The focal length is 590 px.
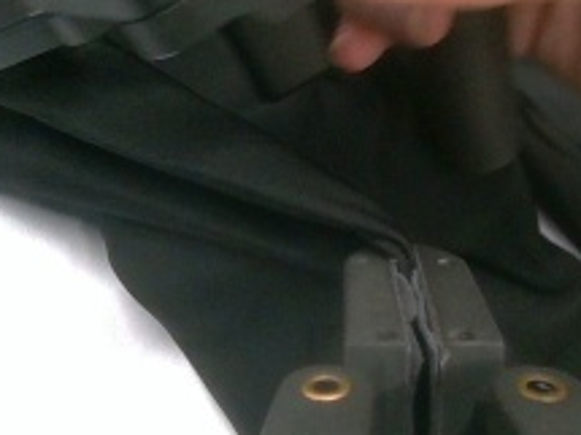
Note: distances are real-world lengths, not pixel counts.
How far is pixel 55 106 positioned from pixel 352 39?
67 mm

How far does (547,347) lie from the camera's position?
0.161 metres

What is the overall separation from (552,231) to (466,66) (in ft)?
0.287

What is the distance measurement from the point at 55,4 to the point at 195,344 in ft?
0.220

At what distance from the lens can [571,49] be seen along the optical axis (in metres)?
0.135

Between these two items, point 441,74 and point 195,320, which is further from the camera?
point 441,74

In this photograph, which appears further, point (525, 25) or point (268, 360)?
point (525, 25)

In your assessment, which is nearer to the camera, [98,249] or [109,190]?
[109,190]

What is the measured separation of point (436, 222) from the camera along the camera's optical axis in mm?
176

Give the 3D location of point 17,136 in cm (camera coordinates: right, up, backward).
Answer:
(-5.4, 1.6, -12.2)

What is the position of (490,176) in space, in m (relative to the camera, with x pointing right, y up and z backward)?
(0.066, 0.013, -0.188)

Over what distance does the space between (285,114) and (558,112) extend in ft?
0.377

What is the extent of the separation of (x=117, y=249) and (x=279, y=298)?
1.42 inches

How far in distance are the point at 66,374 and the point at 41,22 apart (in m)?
0.071

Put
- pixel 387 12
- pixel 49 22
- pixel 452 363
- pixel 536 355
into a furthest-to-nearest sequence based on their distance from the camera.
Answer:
pixel 536 355 → pixel 387 12 → pixel 49 22 → pixel 452 363

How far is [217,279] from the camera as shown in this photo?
126 millimetres

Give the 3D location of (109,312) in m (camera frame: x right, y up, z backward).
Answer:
(-0.041, -0.022, -0.138)

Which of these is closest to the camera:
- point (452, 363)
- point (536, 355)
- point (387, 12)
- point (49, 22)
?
point (452, 363)

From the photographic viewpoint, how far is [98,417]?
0.125 m

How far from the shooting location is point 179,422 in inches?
5.05

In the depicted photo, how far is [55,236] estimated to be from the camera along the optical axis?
146mm

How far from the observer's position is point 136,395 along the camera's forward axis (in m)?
0.129

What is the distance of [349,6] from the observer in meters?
0.133
